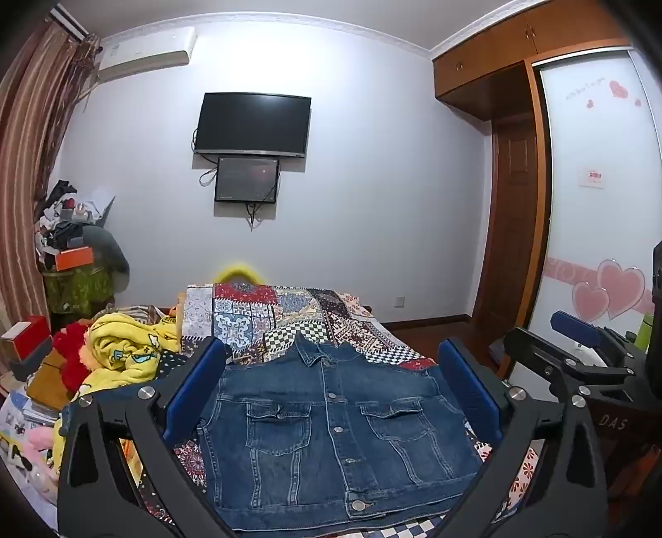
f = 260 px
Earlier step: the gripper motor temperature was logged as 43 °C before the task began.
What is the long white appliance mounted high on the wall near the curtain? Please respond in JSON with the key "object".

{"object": "air conditioner"}

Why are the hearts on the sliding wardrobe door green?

The hearts on the sliding wardrobe door are not green; they are pink.

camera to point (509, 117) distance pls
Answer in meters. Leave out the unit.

1.57

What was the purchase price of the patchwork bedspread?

The purchase price of the bedspread cannot be determined from the photo.

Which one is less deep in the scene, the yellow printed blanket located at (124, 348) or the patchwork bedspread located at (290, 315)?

yellow printed blanket

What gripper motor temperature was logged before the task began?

The logged gripper motor temperature was 43 °C.

